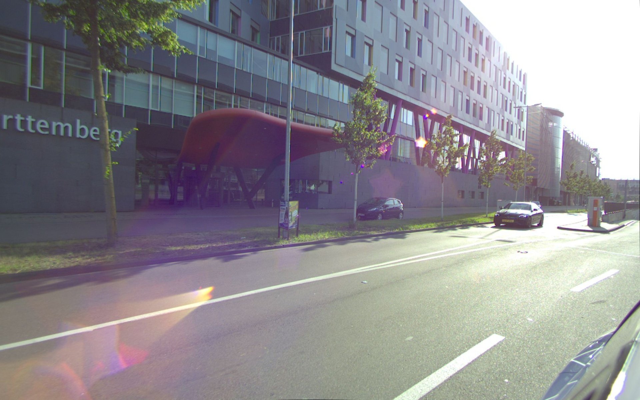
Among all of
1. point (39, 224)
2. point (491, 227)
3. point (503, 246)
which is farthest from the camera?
point (491, 227)

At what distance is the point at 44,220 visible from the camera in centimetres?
1276

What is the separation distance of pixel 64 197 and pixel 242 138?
946 centimetres

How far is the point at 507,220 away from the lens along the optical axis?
1910cm

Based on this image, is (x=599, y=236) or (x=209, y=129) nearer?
(x=599, y=236)

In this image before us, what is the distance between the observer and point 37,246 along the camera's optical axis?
765 cm

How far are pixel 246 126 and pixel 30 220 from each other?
10.1 metres

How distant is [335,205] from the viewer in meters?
29.5

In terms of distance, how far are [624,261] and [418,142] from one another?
35.1 meters

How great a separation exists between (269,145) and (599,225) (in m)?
20.7

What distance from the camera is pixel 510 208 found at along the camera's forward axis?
19.4m

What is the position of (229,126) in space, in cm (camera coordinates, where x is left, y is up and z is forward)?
(467, 367, 1799)

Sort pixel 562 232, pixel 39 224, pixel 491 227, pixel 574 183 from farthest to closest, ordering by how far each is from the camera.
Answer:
pixel 574 183, pixel 491 227, pixel 562 232, pixel 39 224

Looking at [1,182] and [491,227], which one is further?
[491,227]

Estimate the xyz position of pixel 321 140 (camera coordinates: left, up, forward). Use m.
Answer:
(-0.40, 3.65, 22.40)

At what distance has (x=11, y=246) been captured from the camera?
776 centimetres

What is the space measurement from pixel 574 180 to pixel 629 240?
44.1 metres

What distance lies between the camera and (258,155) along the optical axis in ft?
76.2

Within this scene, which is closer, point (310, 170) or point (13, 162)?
point (13, 162)

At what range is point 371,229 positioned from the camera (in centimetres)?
1400

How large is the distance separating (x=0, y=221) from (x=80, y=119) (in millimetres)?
6343

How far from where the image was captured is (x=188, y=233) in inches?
428

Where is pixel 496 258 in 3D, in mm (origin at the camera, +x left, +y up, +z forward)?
(-4544, -1497, 8325)
